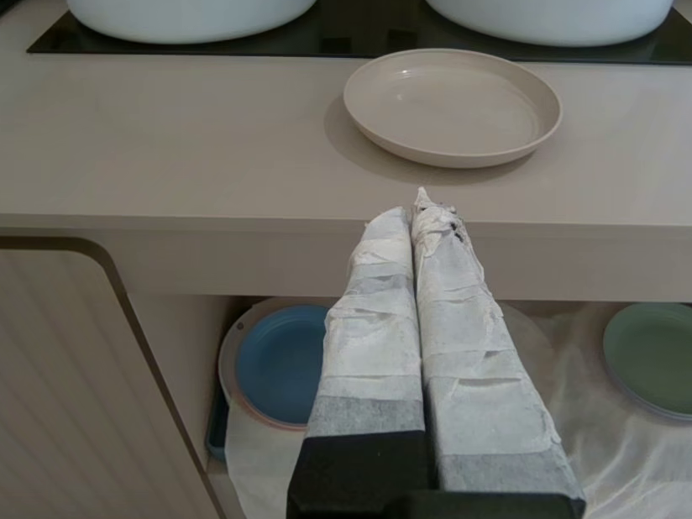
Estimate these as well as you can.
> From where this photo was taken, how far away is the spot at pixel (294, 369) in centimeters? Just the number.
79.8
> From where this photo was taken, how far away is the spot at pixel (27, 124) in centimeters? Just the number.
49.7
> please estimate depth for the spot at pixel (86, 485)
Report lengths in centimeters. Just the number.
74.6
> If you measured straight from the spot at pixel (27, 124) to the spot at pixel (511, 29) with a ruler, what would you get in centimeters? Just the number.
50.7
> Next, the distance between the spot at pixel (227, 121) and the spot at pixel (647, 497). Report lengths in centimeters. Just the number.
75.8
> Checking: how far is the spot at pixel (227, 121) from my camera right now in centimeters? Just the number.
49.7
